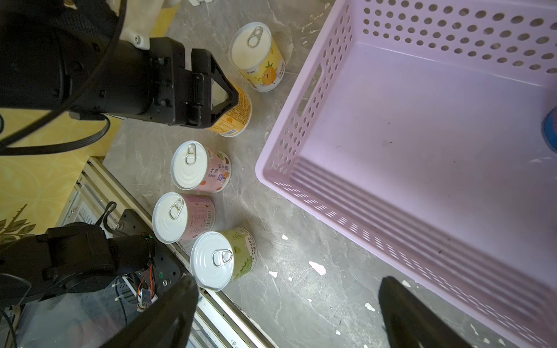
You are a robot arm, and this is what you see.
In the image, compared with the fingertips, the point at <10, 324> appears lower.
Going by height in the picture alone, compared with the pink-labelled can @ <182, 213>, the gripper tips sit lower.
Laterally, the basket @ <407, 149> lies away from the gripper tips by 164 mm to the right.
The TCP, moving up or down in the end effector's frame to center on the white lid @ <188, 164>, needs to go 38 mm down.
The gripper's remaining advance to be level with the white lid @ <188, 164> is 222 mm.
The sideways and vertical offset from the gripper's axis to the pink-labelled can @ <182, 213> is 158 mm to the left and 97 mm down.
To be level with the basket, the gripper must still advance 190 mm.
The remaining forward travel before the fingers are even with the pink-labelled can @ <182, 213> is 182 mm.
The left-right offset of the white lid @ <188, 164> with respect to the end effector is 153 mm to the left.
